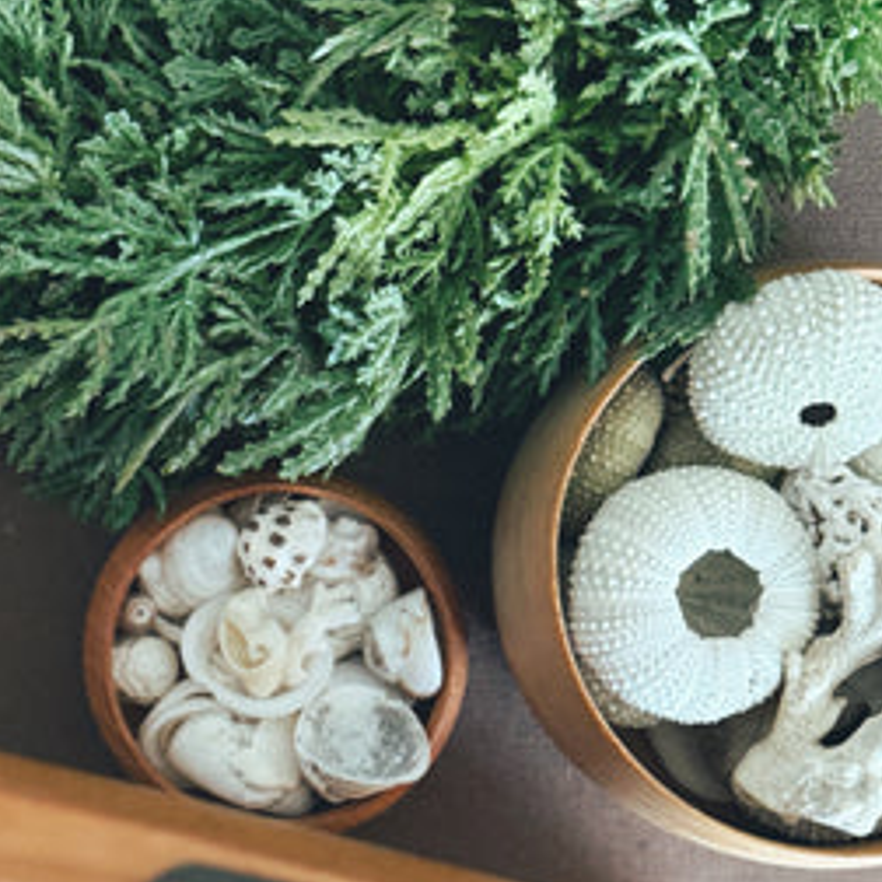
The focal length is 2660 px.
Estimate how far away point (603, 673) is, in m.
0.437
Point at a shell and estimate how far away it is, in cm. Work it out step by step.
Pixel: (677, 596)
Edges: (607, 705), (764, 484)
Span in the image = √((764 - 607)² + (705 - 484)²) = 271 px
Physical span ≈ 4.4 cm
Distance from the camera = focal length · physical span / span in the image = 2660 · 4.4 / 271 = 43.2 cm
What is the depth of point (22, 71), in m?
0.428
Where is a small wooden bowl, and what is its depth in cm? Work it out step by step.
Pixel: (215, 498)
Edges: (85, 631), (460, 621)
Span in the image = √((460 - 85)² + (631 - 621)²) = 375 px
Physical span ≈ 6.4 cm
Distance from the camera = focal length · physical span / span in the image = 2660 · 6.4 / 375 = 45.4 cm
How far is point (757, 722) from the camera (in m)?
0.442
